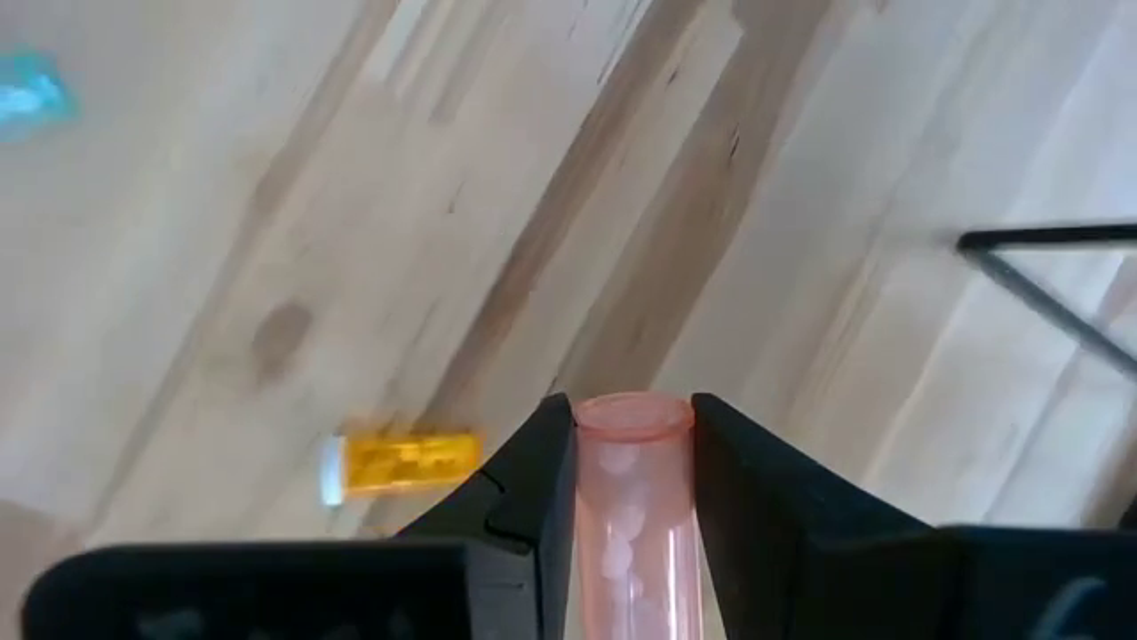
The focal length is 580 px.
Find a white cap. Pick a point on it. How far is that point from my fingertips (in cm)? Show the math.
Where the fingertips would meet: at (636, 419), depth ≈ 10.9 cm
White cap: at (333, 447), depth ≈ 23.6 cm
Forward = object depth − fingertip depth = 23.6 − 10.9 = 12.7 cm
Right of the fingertips ≈ -11.2 cm
Down from the fingertips ≈ 3.3 cm
Total distance = √(forward² + right² + down²) = √(12.7² + (-11.2)² + 3.3²) = 17.3 cm
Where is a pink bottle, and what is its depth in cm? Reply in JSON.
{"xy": [636, 532], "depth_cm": 9.5}
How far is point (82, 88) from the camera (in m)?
0.206
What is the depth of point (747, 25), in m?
0.262
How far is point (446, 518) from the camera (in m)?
0.063
